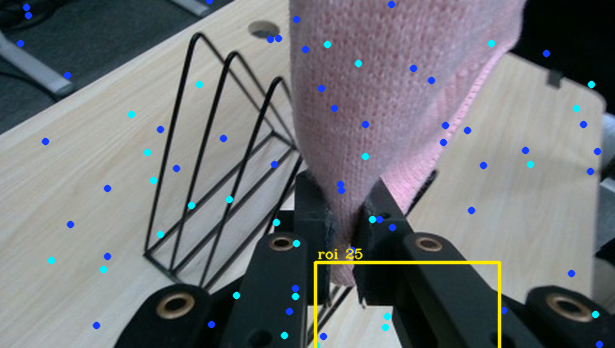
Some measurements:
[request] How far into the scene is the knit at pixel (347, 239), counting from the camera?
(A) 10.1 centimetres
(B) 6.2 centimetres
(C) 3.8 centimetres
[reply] A
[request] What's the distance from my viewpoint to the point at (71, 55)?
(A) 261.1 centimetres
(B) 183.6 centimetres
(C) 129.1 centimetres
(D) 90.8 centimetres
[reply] C
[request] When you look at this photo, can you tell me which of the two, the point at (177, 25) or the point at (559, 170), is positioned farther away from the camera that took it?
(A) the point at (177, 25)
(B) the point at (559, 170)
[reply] A
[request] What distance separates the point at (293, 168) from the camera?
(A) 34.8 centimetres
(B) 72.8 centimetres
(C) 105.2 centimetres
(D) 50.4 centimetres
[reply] A
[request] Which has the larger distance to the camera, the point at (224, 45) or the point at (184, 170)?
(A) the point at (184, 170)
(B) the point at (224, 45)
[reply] B
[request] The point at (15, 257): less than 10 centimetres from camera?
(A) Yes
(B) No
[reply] B
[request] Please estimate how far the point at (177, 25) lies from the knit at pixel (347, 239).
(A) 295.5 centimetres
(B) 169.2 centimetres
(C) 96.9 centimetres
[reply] B
